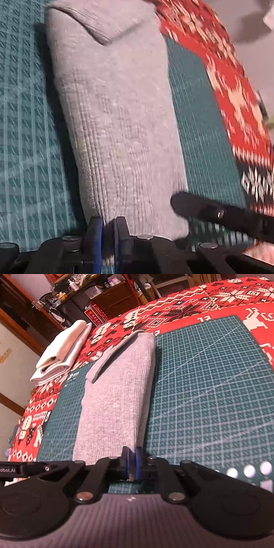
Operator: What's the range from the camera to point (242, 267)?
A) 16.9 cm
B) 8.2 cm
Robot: B)
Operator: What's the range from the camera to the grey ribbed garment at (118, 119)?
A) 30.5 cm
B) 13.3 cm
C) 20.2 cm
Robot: C)
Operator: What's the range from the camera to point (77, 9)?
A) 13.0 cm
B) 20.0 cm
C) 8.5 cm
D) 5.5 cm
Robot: B)
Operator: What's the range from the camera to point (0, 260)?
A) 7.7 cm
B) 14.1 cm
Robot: A)
